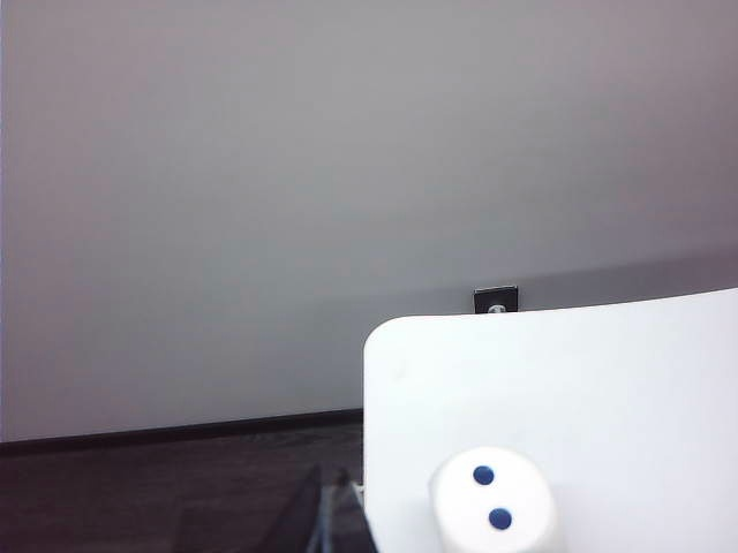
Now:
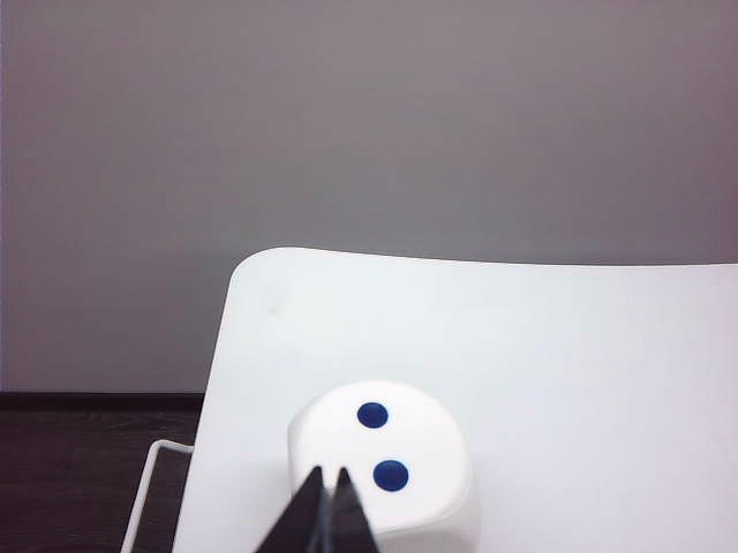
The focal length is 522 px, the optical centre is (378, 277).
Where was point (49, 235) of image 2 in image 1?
[211, 304]
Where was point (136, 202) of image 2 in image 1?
[273, 270]
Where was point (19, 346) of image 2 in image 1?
[197, 389]
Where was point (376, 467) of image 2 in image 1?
[490, 513]
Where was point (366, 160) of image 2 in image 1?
[454, 207]
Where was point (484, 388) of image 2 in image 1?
[572, 429]
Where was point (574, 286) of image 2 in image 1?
[647, 324]
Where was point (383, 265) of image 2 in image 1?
[480, 325]
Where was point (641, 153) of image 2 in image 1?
[719, 156]
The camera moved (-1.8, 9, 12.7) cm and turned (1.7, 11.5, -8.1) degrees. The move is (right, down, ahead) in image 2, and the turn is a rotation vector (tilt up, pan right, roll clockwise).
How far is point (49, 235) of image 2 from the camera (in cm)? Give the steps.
In image 1: (211, 304)
Lens distortion: small
Corrected for the turn = (211, 304) rotated by (-1.7, -11.5, 8.1) degrees = (82, 289)
Shift in y = 289 - 235 = 54 px
Pixels from centre = 289 - 277 = 12 px
Depth = (focal length × move down - pixels from centre × move ahead) / shift = (522 × 9 - 12 × 12.7) / 54 = (4698 - 152.4) / 54 = 4545.6 / 54 = 84.2 cm
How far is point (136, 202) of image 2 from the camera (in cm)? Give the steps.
In image 1: (273, 270)
Lens distortion: small
Corrected for the turn = (273, 270) rotated by (-1.7, -11.5, 8.1) degrees = (159, 262)
Shift in y = 262 - 202 = 60 px
Pixels from centre = 262 - 277 = -15 px
Depth = (focal length × move down - pixels from centre × move ahead) / shift = (522 × 9 - (-15) × 12.7) / 60 = (4698 - (-190.5)) / 60 = 4888.5 / 60 = 81.5 cm
